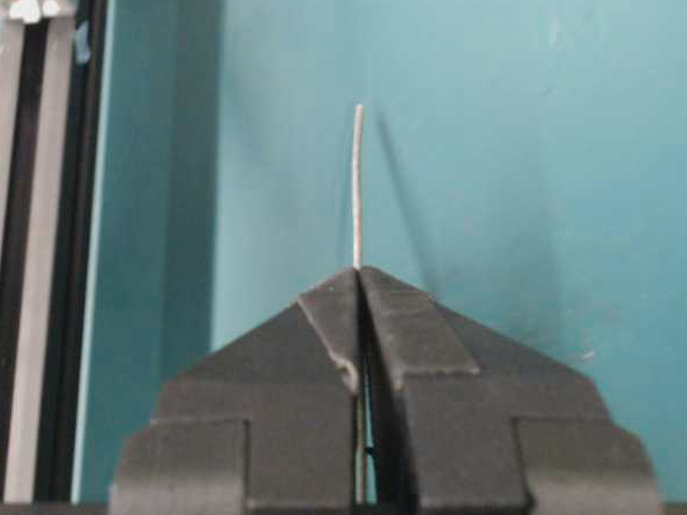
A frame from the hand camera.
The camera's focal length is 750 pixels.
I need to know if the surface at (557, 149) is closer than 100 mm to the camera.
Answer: nope
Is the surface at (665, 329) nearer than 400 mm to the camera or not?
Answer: yep
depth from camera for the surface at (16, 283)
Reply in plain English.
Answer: 173 mm.
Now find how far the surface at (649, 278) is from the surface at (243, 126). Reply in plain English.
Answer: They're about 118 mm apart.
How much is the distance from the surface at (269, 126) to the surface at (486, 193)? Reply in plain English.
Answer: Best guess: 64 mm.
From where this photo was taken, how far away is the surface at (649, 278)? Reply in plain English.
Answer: It's roughly 195 mm from the lens.
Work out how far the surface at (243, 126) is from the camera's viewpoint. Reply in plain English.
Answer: The depth is 215 mm.
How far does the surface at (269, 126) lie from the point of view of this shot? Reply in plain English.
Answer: I'd say 214 mm.
